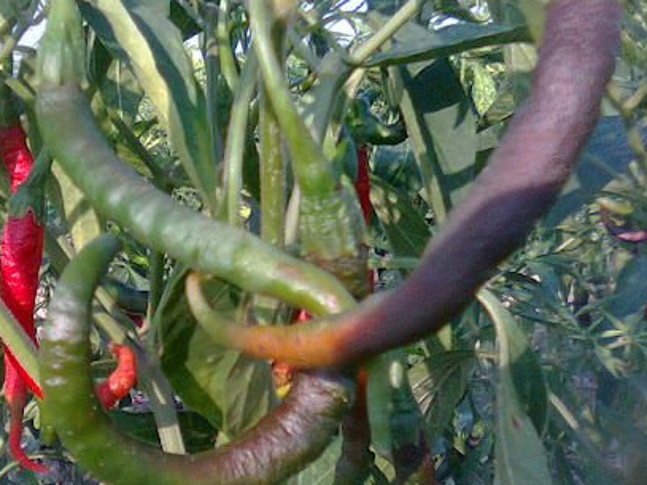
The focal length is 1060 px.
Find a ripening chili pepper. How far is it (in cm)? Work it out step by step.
Pixel: (477, 210)
Edges: (302, 366), (617, 3)
Apparent size = sqrt((617 - 302)^2 + (366 - 3)^2) = 481 px
True size ≈ 11.7 cm
Distance from the camera = focal length * true size / apparent size = 1060 * 11.7 / 481 = 25.8 cm
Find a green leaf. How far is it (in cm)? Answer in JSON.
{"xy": [515, 469], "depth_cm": 39.3}
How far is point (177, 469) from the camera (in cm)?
31.9
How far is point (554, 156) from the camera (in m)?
0.253
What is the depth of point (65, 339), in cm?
29.5
